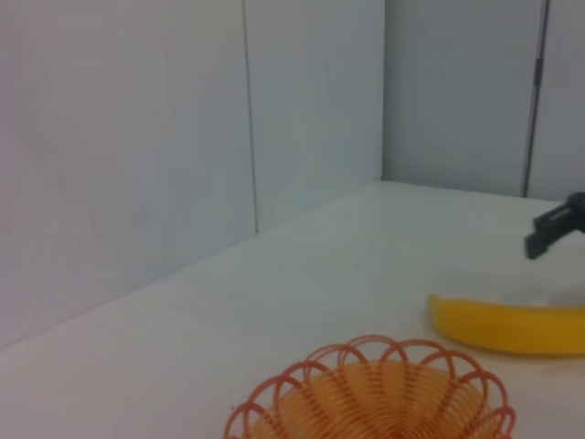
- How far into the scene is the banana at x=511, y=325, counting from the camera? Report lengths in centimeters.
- It's about 47.2 centimeters away.
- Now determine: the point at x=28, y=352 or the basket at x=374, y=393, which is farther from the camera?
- The more distant is the point at x=28, y=352.
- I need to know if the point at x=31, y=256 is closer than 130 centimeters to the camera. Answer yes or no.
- yes
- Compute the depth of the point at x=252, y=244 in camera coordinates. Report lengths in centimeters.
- 77.0 centimeters or so.
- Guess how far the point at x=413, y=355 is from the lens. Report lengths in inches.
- That's 18.9 inches.
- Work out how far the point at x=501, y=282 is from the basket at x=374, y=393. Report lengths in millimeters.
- It comes to 302 millimeters.
